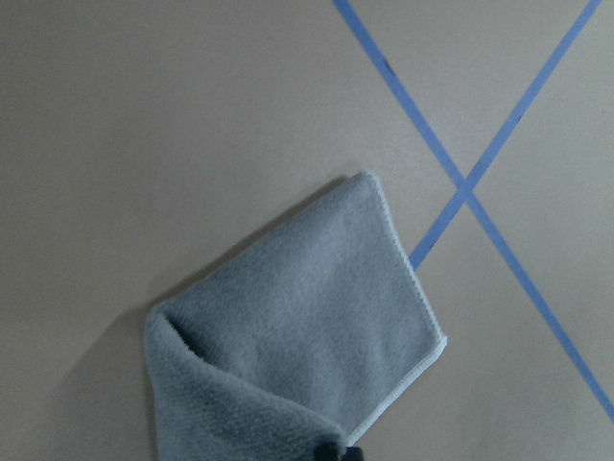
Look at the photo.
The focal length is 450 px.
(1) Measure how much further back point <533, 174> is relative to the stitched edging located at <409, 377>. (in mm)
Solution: From the viewpoint, point <533, 174> is farther than the stitched edging located at <409, 377> by approximately 81 mm.
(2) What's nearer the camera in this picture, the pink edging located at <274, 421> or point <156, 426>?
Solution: I can't spot any pink edging.
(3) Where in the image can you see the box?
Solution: The camera can't see the box from here.
